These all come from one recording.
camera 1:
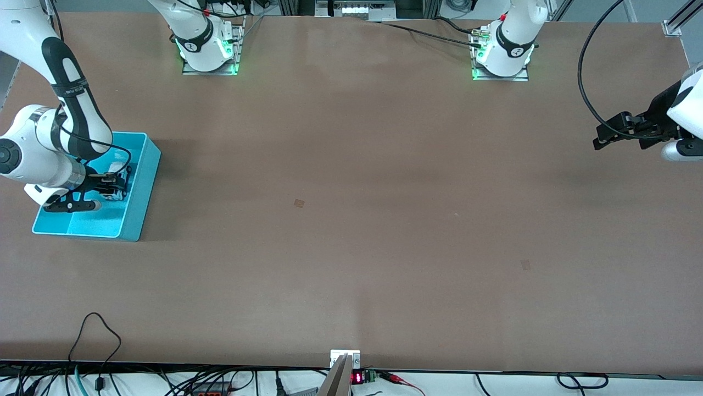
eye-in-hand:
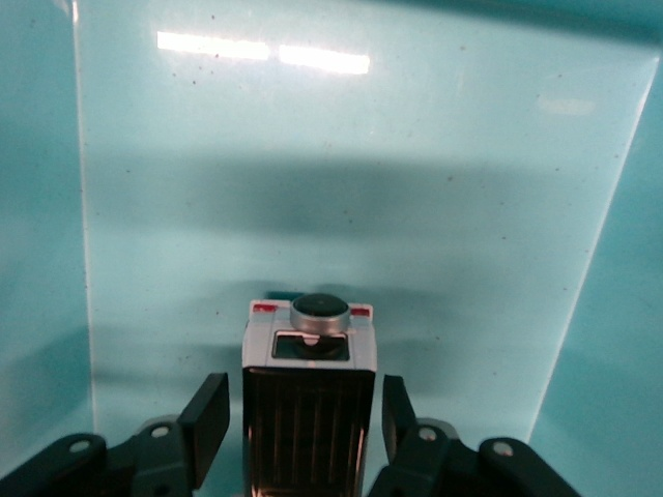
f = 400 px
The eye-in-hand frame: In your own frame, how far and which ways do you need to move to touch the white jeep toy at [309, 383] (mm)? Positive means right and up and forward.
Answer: [3, 21, -33]
